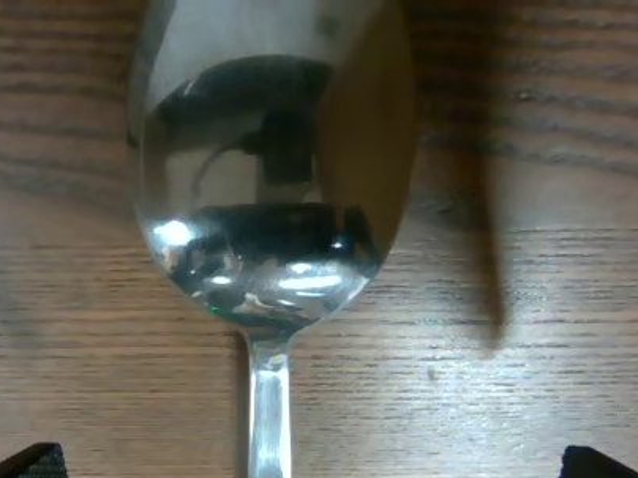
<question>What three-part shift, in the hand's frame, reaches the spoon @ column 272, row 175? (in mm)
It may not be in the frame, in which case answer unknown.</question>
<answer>left by 5 mm, then up by 54 mm, then forward by 2 mm</answer>
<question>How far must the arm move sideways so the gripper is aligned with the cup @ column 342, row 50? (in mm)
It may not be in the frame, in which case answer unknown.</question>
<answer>unknown</answer>
